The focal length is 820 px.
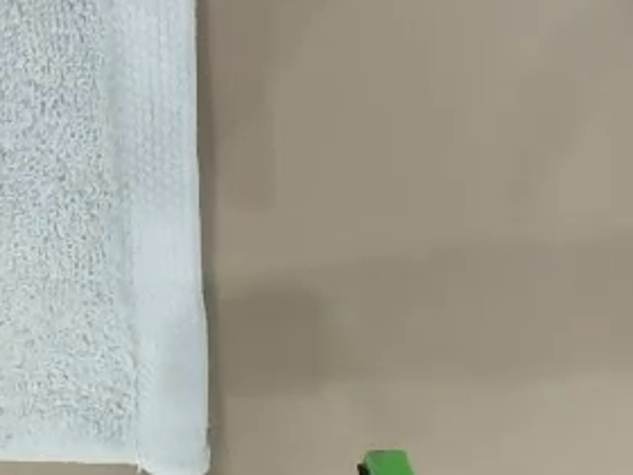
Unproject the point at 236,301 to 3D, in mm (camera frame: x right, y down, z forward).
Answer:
(-18, 15, 188)

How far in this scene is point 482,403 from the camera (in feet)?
0.670

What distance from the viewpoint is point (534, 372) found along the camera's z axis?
203mm

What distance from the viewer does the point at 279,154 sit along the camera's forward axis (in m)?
0.177

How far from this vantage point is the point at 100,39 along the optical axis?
0.164 meters

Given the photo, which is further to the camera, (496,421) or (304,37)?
(496,421)

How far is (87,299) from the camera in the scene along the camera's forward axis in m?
0.183

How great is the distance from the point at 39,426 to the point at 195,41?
0.103 m

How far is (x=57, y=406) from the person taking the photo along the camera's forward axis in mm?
192

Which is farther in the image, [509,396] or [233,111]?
[509,396]

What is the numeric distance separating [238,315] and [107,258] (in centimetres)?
3.3

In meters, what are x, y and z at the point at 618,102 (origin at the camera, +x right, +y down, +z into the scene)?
(0.071, -0.031, 0.181)

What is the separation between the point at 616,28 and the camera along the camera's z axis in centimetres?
17.5

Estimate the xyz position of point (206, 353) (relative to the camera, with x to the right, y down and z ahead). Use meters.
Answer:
(-0.026, 0.027, 0.191)

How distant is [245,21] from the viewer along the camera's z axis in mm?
167

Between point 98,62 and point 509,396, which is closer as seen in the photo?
point 98,62

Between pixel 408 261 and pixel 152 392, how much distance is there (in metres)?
0.068

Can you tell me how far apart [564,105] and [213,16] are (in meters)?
0.080

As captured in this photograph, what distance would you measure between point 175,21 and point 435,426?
0.117 metres

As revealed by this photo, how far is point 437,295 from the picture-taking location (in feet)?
0.631
